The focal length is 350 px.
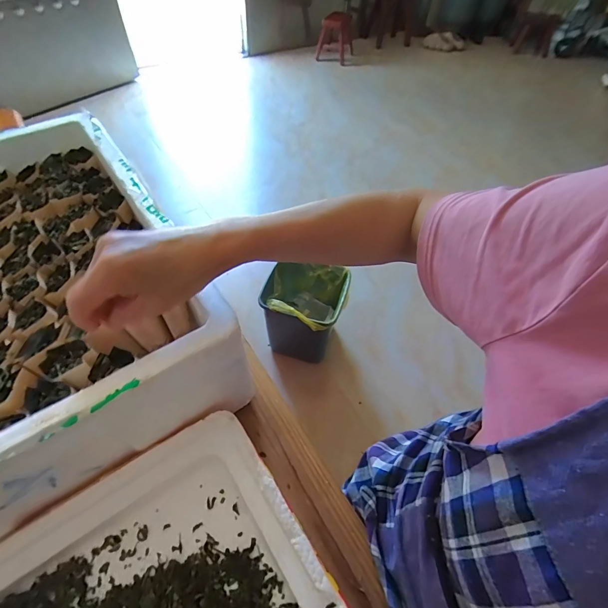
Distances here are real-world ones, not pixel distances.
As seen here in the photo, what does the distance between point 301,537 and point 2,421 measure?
0.265 metres

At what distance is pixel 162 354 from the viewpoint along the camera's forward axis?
27.8 cm

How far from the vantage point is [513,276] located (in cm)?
22.6

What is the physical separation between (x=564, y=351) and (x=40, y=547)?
0.429 meters

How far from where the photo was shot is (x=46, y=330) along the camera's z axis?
33.5 cm

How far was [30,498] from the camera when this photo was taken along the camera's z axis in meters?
0.287

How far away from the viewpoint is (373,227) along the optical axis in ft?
1.086

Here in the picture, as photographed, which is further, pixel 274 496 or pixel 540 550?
pixel 274 496

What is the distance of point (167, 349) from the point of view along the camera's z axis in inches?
11.05

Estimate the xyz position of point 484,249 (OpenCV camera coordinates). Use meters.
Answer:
(0.128, -0.039, 0.244)

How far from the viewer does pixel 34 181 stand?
46.2 centimetres

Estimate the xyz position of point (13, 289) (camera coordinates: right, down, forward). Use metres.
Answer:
(-0.301, -0.015, 0.358)

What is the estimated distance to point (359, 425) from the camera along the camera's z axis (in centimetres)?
96.3

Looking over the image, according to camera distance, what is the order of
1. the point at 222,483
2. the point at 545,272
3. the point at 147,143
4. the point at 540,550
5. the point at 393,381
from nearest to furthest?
1. the point at 540,550
2. the point at 545,272
3. the point at 222,483
4. the point at 393,381
5. the point at 147,143

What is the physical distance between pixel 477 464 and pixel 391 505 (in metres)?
0.169

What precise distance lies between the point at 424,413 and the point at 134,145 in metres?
1.655

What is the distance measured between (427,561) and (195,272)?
0.992 ft

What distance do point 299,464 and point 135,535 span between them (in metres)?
0.169

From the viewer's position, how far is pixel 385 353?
1.131 metres

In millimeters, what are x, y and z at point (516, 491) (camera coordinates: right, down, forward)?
(118, 105, 192)

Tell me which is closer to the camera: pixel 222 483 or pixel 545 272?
pixel 545 272

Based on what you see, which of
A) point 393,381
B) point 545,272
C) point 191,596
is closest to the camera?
point 545,272

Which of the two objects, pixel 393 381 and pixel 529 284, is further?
pixel 393 381
